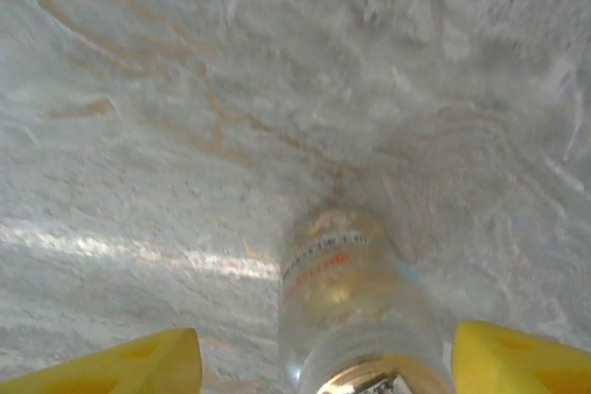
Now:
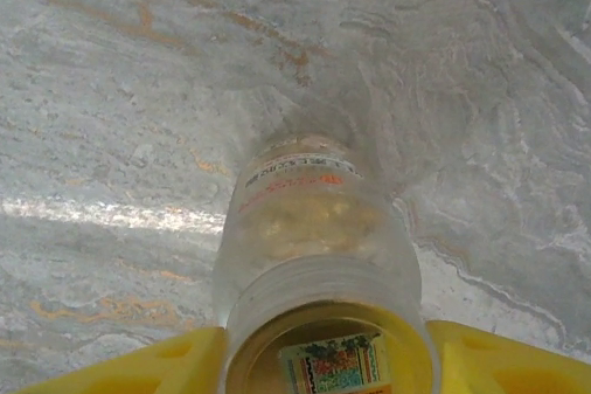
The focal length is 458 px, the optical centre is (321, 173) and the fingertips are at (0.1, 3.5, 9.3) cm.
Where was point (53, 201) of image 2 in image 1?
[124, 276]
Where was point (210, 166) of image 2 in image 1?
[257, 254]
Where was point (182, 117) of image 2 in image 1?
[238, 215]
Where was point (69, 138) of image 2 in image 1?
[144, 226]
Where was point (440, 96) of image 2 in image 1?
[449, 207]
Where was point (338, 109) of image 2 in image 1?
[365, 213]
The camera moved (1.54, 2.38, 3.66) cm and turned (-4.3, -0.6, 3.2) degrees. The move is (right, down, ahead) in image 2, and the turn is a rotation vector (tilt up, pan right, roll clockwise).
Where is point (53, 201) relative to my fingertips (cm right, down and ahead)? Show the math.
Match in image 1: (124, 276)
Lens distortion: small
With the camera's turn undone = (124, 276) rotated by (4.3, 0.6, -3.2) degrees = (137, 251)
Parallax in x = 137 - 53 = 84 px
Pixels from centre = 137 - 321 = -184 px
Depth = (focal length · move right - pixels from centre · move ahead) / parallax = (458 · 1.54 - (-184) · 3.66) / 84 = (705.32 - (-673.44)) / 84 = 1378.76 / 84 = 16.4 cm
Right of the camera = (x - centre x) · depth / focal length = (53 - 321) · 16.4 / 458 = -9.6 cm
Down from the camera = (y - centre y) · depth / focal length = (201 - 173) · 16.4 / 458 = 1.0 cm
Offset = (right, down, depth) - fingertips = (-9.6, 1.0, 16.4) - (0.1, 3.5, 9.3) = (-9.7, -2.5, 7.1) cm
Between the fingers? no
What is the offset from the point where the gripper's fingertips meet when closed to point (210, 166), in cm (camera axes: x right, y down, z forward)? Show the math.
Match in image 1: (257, 254)
Lens distortion: small
With the camera's turn undone = (257, 254) rotated by (4.3, 0.6, -3.2) degrees = (266, 222)
Parallax in x = 266 - 210 = 56 px
Pixels from centre = 266 - 321 = -55 px
Depth = (focal length · move right - pixels from centre · move ahead) / parallax = (458 · 1.54 - (-55) · 3.66) / 56 = (705.32 - (-201.3)) / 56 = 906.62 / 56 = 16.2 cm
Right of the camera = (x - centre x) · depth / focal length = (210 - 321) · 16.2 / 458 = -3.9 cm
Down from the camera = (y - centre y) · depth / focal length = (166 - 173) · 16.2 / 458 = -0.2 cm
Offset = (right, down, depth) - fingertips = (-3.9, -0.2, 16.2) - (0.1, 3.5, 9.3) = (-4.0, -3.7, 6.9) cm
Between the fingers? no
